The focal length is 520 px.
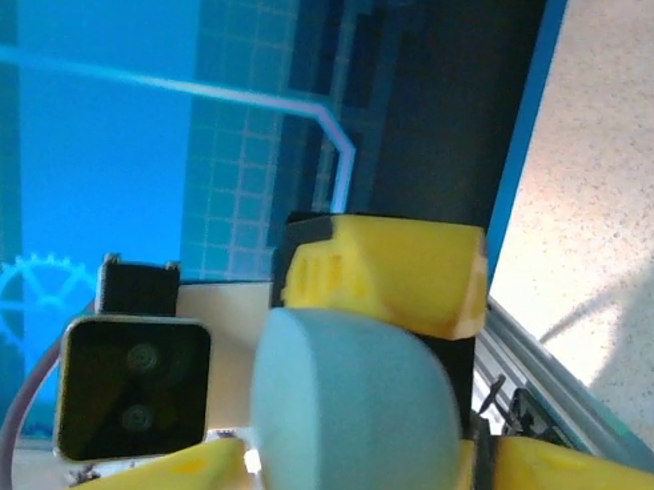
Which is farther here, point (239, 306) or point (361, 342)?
point (239, 306)

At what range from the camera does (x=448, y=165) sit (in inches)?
27.39

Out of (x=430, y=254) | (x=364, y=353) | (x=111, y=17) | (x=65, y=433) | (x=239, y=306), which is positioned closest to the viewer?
(x=364, y=353)

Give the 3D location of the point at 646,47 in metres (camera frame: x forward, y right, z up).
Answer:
(0.436, 0.276, 0.171)

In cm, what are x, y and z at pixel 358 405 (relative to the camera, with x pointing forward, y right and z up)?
(7.2, 0.5, -2.3)

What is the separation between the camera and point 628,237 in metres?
0.422

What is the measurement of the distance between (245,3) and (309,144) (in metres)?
0.176

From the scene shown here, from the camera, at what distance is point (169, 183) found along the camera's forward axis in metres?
0.673

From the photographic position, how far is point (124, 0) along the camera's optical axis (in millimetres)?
613

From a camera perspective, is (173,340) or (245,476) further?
(173,340)

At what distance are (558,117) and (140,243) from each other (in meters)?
0.529

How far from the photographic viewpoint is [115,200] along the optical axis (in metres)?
0.673

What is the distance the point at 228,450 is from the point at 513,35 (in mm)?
694

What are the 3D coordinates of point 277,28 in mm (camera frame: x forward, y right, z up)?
(633, -57, 255)

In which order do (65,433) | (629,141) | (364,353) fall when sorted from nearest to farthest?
1. (364,353)
2. (65,433)
3. (629,141)

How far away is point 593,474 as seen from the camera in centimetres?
7.0

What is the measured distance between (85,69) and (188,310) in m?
0.555

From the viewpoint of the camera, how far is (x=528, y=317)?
561 mm

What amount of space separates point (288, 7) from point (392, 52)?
134mm

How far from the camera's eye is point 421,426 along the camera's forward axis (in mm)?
73

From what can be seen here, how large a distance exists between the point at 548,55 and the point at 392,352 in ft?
2.122

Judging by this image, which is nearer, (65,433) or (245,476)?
(245,476)

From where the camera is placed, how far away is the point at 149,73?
636mm
